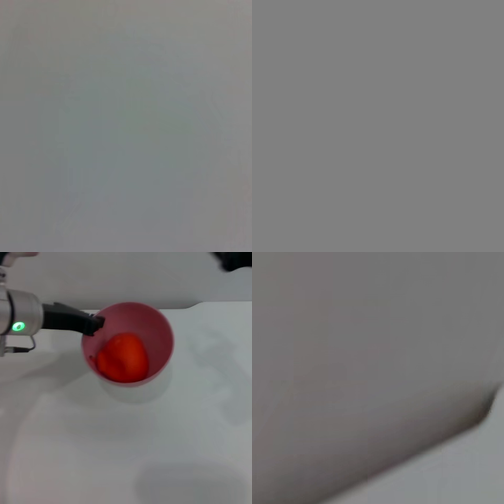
| foreground pick, the point at (x=445, y=476) vs the grey wall at (x=361, y=257) | the grey wall at (x=361, y=257) |
| the point at (x=275, y=444) distance to camera | 40.0 centimetres |
| the point at (x=432, y=445) vs the point at (x=337, y=442) closest | the point at (x=337, y=442) |
| the point at (x=482, y=503) distance from lens | 41.1 centimetres |
| the point at (x=378, y=270) z distance from camera | 36.7 centimetres |
| Euclidean the grey wall at (x=361, y=257)–the point at (x=482, y=503) | 16.2 centimetres |
| sensor-to-point at (x=325, y=406) distance | 40.7 centimetres |
| point-to-point distance the point at (x=337, y=442)–the point at (x=378, y=270) | 12.0 centimetres |
